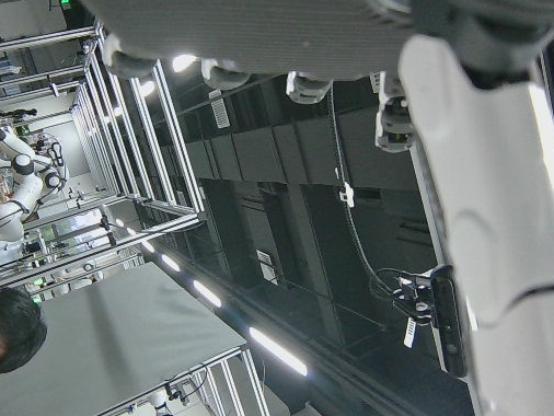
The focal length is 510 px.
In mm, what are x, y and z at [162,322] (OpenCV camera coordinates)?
(-653, 652, 2887)

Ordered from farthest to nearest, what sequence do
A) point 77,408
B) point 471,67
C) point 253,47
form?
point 77,408, point 253,47, point 471,67

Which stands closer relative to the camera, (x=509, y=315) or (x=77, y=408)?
(x=509, y=315)

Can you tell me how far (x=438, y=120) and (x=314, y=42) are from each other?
0.030m

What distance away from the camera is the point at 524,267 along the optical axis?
0.305 ft

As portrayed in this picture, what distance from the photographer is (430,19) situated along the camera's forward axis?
3.45 inches

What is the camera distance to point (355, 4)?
9.1 cm

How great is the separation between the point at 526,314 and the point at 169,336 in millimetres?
2723

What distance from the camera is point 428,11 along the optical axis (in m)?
0.087

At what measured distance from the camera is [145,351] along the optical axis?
2553mm

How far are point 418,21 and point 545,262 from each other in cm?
4.9

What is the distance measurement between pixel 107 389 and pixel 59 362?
60.0cm

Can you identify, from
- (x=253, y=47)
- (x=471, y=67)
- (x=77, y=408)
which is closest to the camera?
(x=471, y=67)

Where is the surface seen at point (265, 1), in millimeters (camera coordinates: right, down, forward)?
(-2, -38, 91)

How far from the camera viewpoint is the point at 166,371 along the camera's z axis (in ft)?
7.473

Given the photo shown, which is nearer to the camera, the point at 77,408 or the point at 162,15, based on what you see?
the point at 162,15

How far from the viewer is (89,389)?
2.310 m

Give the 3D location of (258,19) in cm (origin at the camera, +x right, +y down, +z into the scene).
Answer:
(-0.4, -3.7, 9.8)

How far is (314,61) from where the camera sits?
0.374 feet

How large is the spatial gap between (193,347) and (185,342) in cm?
9.5

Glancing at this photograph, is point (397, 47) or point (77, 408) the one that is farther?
point (77, 408)

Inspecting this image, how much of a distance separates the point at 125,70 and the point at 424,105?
100mm

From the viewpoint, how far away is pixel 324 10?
0.093 m
